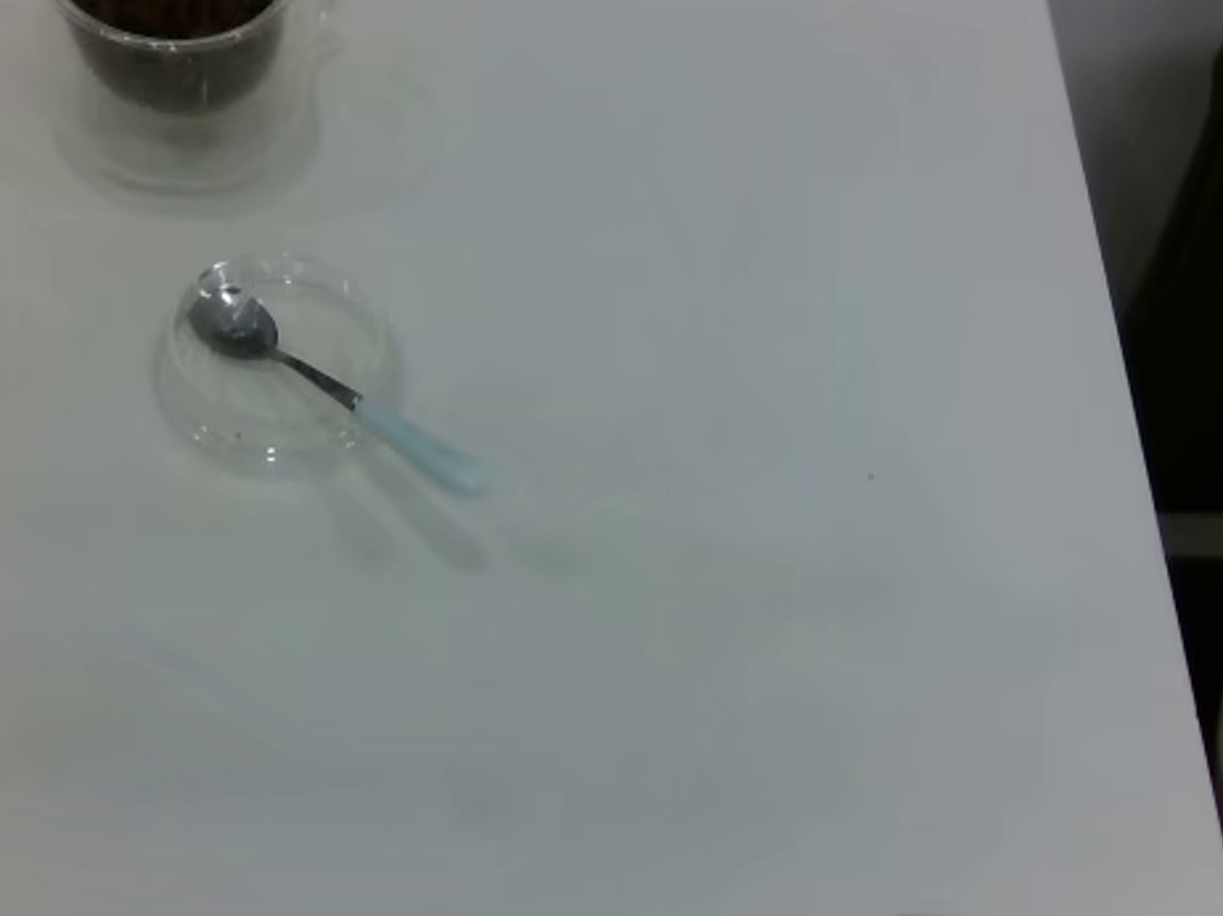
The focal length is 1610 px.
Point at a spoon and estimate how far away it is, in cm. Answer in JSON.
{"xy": [228, 319], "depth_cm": 57.7}
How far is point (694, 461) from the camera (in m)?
0.567
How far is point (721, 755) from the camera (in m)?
0.509
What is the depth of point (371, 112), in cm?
64.4
